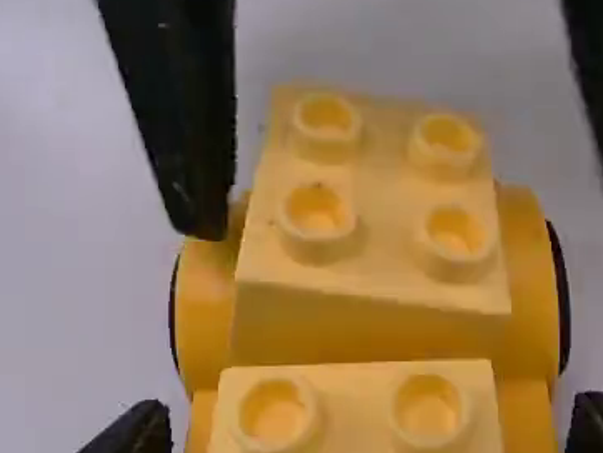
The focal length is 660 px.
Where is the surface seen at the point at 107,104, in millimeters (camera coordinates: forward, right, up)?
(189, -54, 35)

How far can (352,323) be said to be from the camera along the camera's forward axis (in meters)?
0.08

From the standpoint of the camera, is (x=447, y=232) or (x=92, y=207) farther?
(x=92, y=207)

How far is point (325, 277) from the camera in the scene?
0.263 ft

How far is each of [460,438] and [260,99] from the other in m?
0.13

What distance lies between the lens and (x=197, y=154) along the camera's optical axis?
0.08 m

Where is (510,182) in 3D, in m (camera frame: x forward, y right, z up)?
(0.142, 0.047, 0.010)

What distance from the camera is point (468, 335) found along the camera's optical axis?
80 millimetres

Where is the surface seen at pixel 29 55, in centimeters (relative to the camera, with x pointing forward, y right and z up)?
(21.4, -8.5, 5.4)

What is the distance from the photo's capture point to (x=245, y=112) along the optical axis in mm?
176

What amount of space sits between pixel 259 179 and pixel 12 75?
0.15m

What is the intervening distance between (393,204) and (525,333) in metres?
0.03

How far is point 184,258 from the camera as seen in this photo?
0.323 ft

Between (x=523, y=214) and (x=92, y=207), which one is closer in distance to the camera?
(x=523, y=214)

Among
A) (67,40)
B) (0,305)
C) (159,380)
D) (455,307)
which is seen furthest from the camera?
(67,40)

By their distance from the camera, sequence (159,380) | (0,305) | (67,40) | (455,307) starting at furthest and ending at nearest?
(67,40)
(0,305)
(159,380)
(455,307)

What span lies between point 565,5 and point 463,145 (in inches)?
1.39

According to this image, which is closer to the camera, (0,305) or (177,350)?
(177,350)

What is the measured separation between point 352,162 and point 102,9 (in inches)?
1.43

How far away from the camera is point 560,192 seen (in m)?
0.14

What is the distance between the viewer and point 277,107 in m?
0.10

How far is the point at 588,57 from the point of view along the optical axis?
0.09 metres
